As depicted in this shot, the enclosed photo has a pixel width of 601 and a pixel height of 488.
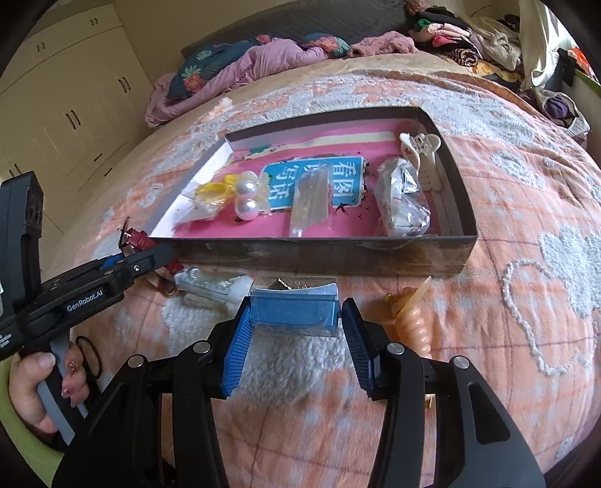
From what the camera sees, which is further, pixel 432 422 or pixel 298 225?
pixel 298 225

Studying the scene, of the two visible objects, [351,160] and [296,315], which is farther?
[351,160]

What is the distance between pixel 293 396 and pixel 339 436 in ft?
0.126

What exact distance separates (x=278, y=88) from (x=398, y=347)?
2.943 feet

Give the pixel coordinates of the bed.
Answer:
(526, 292)

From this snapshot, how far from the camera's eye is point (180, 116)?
1.220m

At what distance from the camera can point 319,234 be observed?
169 mm

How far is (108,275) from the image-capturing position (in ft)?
0.330

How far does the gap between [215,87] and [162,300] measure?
1.496 metres

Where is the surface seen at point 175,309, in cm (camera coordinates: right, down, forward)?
(-11.3, 5.9, 18.7)

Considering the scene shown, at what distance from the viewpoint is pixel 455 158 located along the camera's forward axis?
0.635 ft

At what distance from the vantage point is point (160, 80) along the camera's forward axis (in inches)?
46.84

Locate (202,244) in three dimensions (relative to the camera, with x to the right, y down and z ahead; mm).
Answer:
(-75, -2, 170)

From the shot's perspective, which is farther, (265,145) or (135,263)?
(265,145)

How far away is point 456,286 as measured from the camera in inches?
4.95

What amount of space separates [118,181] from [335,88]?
0.828 metres

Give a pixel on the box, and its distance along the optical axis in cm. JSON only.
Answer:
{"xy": [375, 255], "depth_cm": 13.1}

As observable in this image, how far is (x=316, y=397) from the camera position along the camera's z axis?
116 mm

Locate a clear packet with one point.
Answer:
[297, 304]

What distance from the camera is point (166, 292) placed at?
20.1cm
